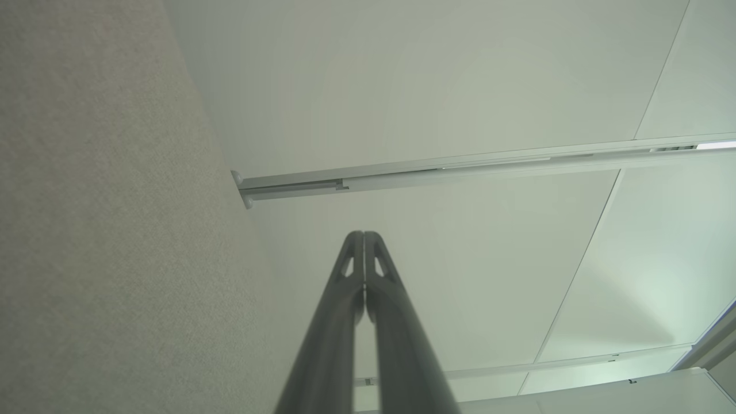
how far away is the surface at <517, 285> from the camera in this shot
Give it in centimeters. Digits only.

97.2

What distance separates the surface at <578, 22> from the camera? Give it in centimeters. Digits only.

55.2

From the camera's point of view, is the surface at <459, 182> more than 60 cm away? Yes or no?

yes

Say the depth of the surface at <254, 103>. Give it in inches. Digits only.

23.5

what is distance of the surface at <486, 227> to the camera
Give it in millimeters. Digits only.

833

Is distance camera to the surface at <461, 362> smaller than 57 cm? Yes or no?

no

